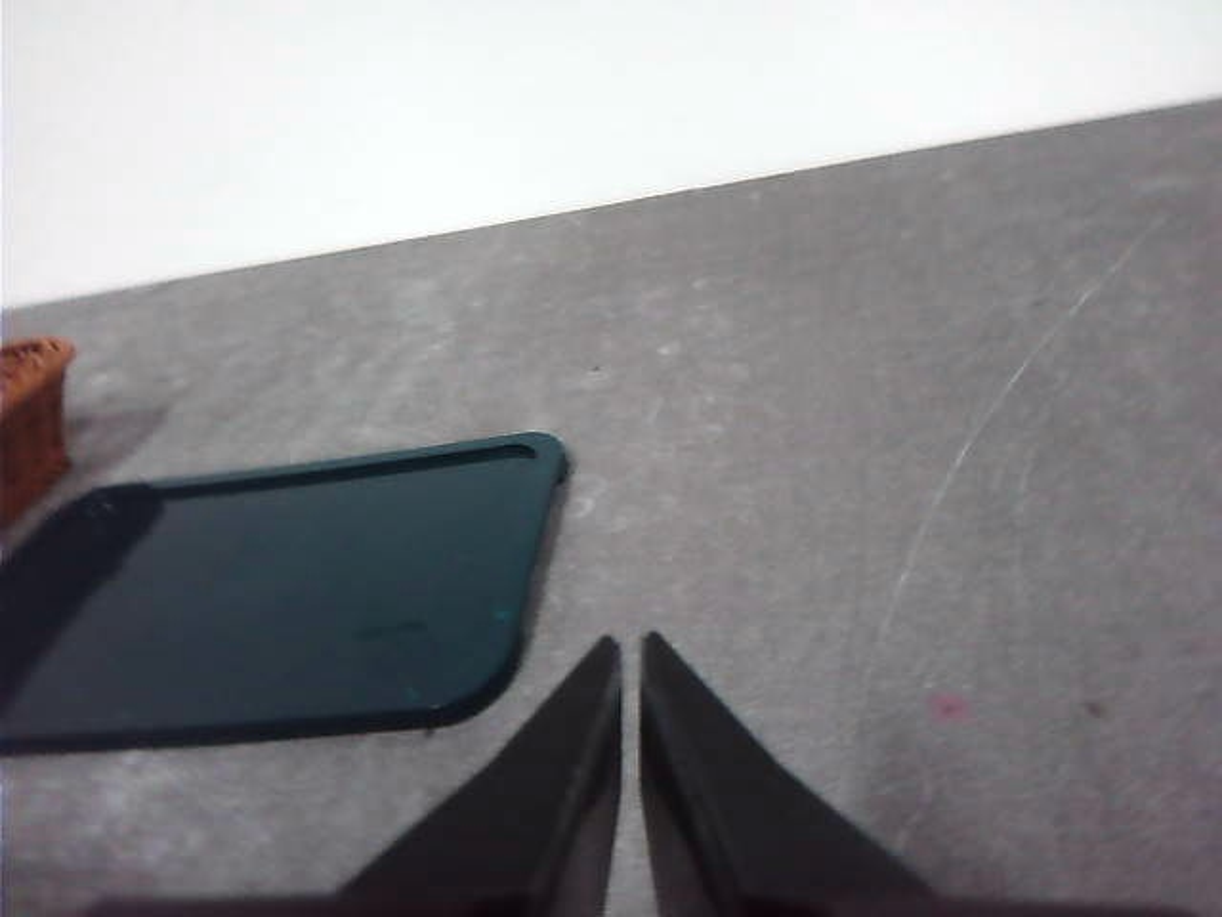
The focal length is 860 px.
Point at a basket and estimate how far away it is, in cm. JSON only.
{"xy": [35, 362], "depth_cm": 46.1}
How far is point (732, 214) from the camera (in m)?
0.619
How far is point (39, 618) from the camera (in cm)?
36.9
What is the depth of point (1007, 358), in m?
0.387
